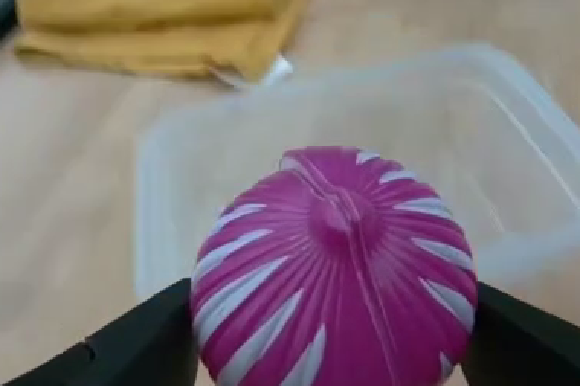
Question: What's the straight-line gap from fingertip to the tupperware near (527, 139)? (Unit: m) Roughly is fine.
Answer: 0.20

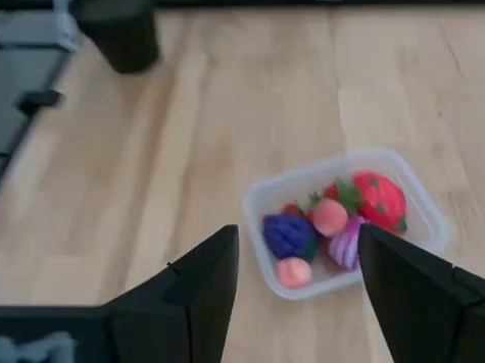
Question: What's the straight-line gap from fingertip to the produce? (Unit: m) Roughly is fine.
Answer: 0.19

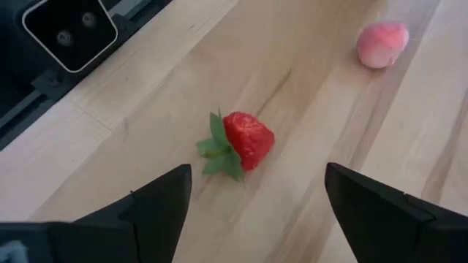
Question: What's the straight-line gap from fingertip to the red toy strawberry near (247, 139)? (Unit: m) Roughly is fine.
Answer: 0.02

